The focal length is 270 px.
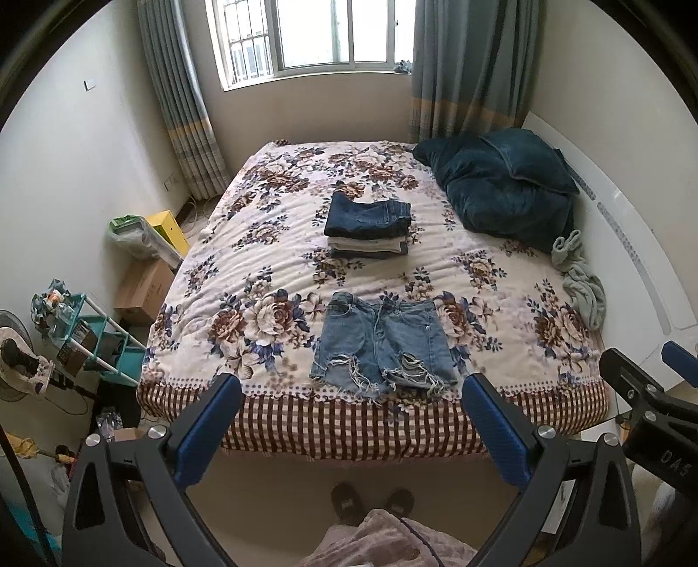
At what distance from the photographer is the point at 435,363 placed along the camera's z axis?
779 millimetres

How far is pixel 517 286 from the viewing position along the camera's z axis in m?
0.949

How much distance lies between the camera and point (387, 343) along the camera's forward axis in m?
0.832

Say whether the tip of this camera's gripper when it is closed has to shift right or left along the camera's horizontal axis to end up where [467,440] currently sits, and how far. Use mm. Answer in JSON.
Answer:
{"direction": "right", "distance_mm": 342}

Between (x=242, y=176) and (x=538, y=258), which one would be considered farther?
(x=242, y=176)

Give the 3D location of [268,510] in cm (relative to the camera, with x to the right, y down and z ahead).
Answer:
(-36.8, 96.4, 87.1)

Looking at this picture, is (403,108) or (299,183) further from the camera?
(403,108)

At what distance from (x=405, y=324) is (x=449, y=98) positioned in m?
1.648

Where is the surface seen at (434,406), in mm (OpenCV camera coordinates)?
(246, 324, 711)

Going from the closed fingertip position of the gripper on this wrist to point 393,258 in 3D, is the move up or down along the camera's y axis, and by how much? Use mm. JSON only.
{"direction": "up", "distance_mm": 182}

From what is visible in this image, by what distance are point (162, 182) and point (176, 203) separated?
0.268 m

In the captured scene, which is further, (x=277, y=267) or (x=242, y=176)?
(x=242, y=176)

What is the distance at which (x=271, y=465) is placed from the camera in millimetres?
1007

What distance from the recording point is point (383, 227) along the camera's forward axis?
36.97 inches

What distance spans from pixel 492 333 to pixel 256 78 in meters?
2.386

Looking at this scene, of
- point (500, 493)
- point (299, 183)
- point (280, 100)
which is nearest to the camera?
point (500, 493)

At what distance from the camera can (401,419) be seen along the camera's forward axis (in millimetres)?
689

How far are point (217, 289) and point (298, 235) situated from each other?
1.365 feet

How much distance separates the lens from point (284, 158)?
5.155 ft

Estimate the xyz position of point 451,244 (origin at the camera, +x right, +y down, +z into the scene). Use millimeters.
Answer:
(437, -225, 1087)

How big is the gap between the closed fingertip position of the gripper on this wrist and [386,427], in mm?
646

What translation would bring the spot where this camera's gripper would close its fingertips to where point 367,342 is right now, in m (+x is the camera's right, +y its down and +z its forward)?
(0.053, 0.110, 0.699)

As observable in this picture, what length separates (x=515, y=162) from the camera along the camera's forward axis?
3.220 feet

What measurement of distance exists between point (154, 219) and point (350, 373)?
1.847 m

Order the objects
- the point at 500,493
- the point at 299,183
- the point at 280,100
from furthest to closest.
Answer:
the point at 280,100, the point at 299,183, the point at 500,493

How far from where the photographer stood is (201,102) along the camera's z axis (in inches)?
56.62

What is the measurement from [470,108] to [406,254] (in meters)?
1.395
